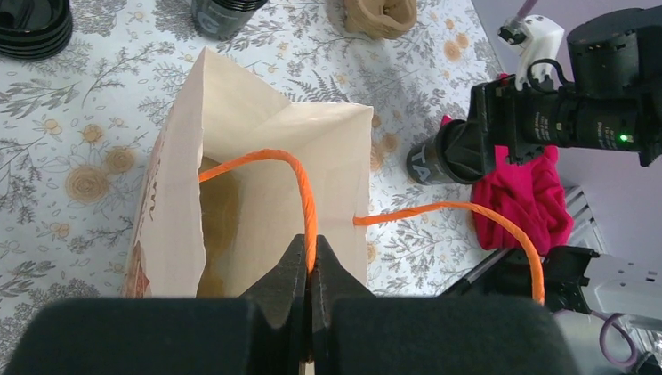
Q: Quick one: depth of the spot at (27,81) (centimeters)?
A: 38.1 cm
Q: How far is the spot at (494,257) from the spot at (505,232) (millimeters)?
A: 46 mm
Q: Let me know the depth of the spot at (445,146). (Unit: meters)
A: 0.512 m
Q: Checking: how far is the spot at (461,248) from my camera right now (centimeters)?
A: 62.5 cm
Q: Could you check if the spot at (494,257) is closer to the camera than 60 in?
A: yes
